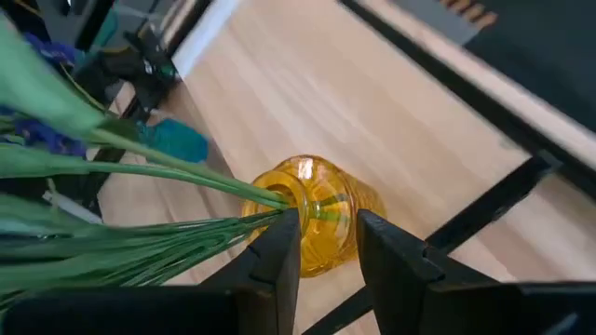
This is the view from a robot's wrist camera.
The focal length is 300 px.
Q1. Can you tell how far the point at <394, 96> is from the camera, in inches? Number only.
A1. 9.7

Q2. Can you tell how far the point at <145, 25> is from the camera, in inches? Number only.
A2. 31.2

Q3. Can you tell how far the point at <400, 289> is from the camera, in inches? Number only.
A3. 2.7

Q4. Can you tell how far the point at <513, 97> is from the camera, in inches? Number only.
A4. 12.6

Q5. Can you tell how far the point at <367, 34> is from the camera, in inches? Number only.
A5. 10.7

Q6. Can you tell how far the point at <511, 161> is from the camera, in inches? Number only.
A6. 7.6

